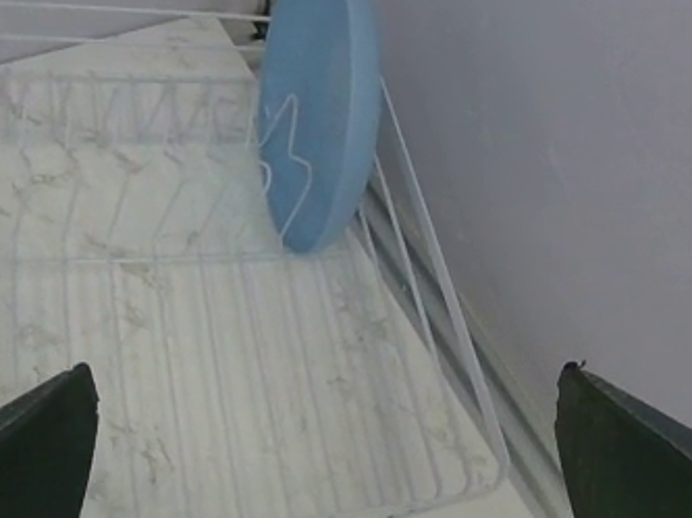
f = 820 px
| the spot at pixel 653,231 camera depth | 0.461m |
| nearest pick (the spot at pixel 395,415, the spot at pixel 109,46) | the spot at pixel 395,415 |
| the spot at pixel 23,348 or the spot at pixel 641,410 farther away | the spot at pixel 23,348 |
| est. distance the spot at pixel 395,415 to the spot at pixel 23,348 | 0.250m |
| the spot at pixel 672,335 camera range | 0.474m |
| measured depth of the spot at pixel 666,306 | 0.472m |
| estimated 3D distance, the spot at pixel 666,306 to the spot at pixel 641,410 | 0.380m |
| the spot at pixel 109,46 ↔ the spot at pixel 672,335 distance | 0.478m |
